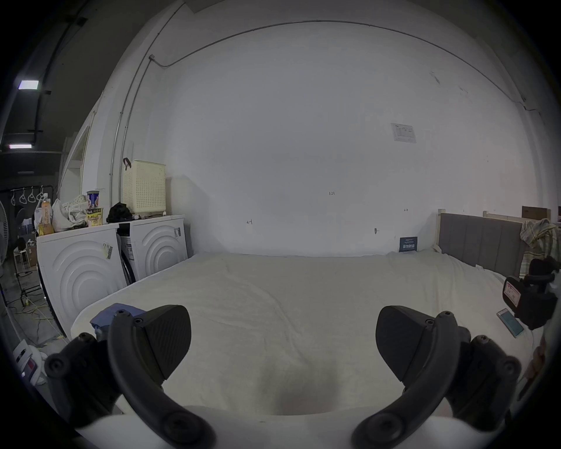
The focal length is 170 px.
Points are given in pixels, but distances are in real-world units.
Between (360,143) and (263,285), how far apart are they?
1187 mm

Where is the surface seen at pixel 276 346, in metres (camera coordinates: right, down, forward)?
(-0.011, 0.325, 0.371)

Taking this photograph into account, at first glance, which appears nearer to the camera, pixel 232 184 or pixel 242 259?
pixel 242 259

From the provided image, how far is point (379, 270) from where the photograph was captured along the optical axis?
0.799m

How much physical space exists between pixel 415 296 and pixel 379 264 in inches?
15.82

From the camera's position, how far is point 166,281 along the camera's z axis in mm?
710

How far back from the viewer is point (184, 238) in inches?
51.86

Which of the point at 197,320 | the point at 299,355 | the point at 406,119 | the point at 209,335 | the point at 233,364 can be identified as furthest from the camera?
the point at 406,119

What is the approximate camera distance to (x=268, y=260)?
1.105m

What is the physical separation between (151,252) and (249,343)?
3.289ft

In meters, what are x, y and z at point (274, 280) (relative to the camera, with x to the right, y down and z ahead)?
(-0.029, 0.273, 0.786)

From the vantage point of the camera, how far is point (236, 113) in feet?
4.090

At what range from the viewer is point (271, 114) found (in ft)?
3.903

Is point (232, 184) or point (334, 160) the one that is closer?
point (334, 160)

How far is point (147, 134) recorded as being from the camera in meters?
1.508

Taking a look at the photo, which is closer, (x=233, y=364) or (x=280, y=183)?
(x=233, y=364)

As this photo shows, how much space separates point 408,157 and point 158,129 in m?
2.632

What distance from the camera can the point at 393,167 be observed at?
1.050m

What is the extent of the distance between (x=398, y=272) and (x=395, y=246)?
0.459m

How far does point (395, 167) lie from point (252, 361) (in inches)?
56.47

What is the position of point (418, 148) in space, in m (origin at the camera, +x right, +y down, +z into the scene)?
(1.139, -0.629, 0.973)

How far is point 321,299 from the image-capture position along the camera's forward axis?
59.9cm

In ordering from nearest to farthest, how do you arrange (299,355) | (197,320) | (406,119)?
(299,355), (197,320), (406,119)
